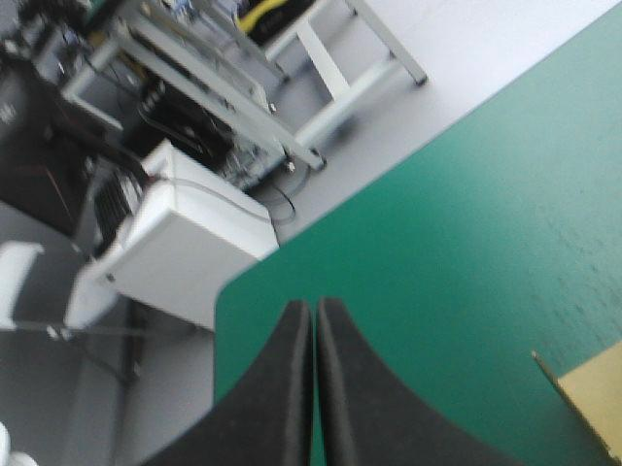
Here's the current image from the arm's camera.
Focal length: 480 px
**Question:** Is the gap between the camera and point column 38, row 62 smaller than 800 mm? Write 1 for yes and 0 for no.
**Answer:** 0

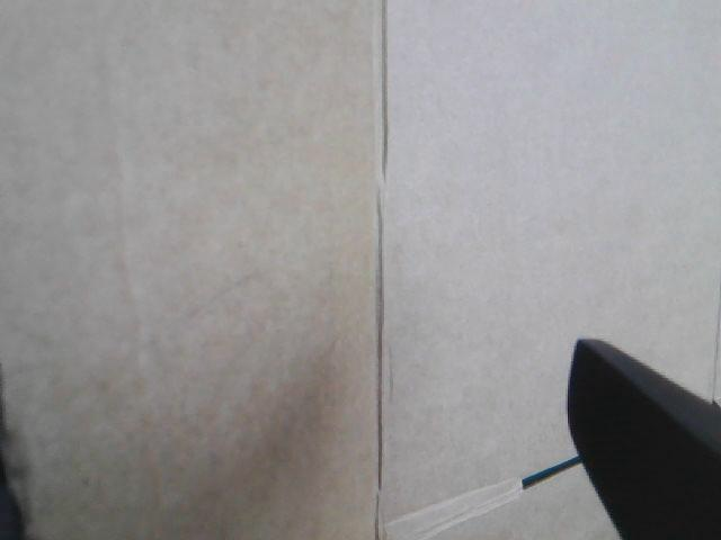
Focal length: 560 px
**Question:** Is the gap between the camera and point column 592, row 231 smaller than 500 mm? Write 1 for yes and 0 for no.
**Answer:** 1

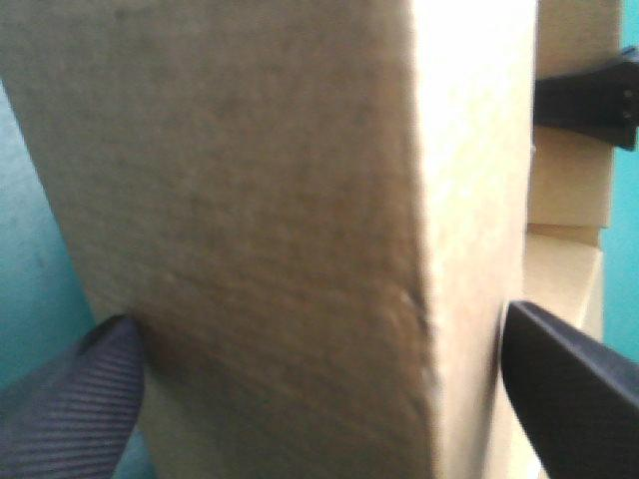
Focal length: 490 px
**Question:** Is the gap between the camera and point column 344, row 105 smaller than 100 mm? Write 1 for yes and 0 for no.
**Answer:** 1

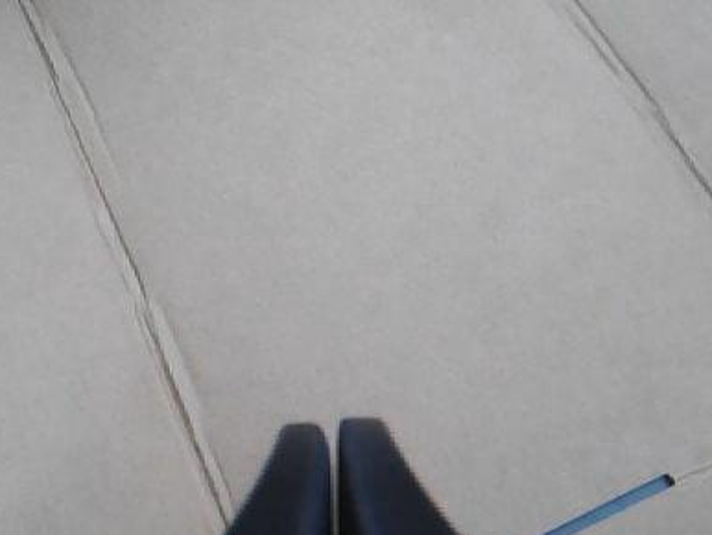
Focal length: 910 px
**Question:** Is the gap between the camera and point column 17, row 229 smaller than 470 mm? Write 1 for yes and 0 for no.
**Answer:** 1

